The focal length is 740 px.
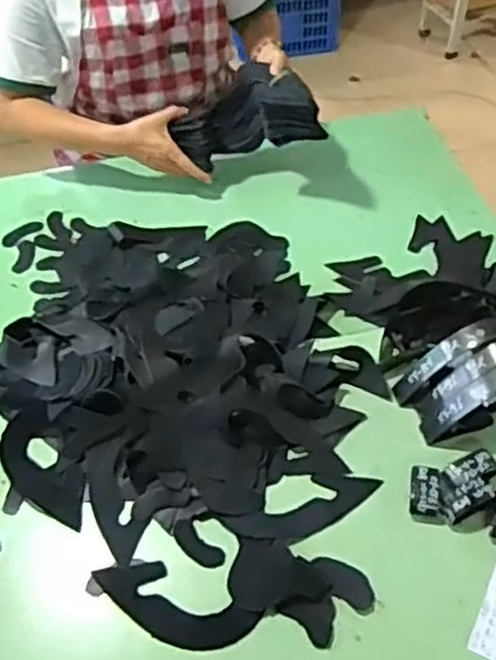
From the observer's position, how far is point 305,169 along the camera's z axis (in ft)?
4.426

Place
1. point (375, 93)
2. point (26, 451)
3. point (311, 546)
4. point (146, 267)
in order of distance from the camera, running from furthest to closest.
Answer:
1. point (375, 93)
2. point (146, 267)
3. point (26, 451)
4. point (311, 546)

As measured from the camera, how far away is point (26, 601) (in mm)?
825

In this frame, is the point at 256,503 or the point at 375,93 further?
the point at 375,93

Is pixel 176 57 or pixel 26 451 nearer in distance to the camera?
pixel 26 451

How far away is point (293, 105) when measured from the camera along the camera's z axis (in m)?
1.153

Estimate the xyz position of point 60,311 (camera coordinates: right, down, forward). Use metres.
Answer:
(-0.280, -0.026, 1.102)

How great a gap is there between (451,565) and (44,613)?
474mm

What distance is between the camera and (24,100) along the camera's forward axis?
4.012 feet

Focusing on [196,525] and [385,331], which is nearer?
[196,525]

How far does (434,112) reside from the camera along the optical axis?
8.366 feet

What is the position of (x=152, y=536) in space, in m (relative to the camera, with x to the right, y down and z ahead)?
(-0.115, 0.250, 0.875)

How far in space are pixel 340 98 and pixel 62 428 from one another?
202.7 cm

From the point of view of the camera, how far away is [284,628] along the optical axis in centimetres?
80.2

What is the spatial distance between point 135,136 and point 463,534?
2.626 feet

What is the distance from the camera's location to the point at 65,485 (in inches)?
36.37

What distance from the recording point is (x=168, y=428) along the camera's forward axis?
92.2 centimetres

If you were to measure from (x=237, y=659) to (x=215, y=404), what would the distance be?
1.012 feet

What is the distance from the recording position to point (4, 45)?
1243mm

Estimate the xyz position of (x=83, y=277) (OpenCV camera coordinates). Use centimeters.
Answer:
(-26.1, -8.2, 118.2)

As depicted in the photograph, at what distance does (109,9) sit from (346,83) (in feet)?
5.555

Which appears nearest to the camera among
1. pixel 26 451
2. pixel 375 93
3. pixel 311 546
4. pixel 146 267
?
pixel 311 546

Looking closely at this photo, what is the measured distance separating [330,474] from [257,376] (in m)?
0.167
